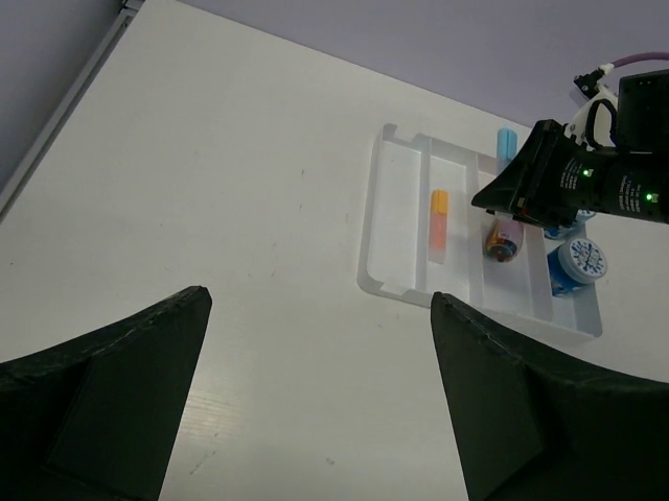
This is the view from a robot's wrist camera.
Query: Depth of the spot at pixel (407, 75) from the viewer?
Result: approx. 70.6 centimetres
Query: Depth of the spot at pixel (116, 479) from the viewer?
Result: approx. 9.1 centimetres
Query: Depth of the spot at pixel (114, 180) from the viewer?
Result: approx. 48.5 centimetres
Query: Depth of the spot at pixel (214, 475) from the viewer?
Result: approx. 38.3 centimetres
